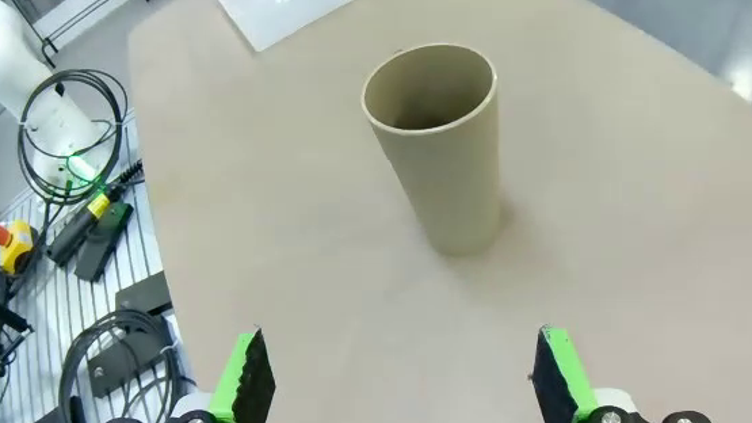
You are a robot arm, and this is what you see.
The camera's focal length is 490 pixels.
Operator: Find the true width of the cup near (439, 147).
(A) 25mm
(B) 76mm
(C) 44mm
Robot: B
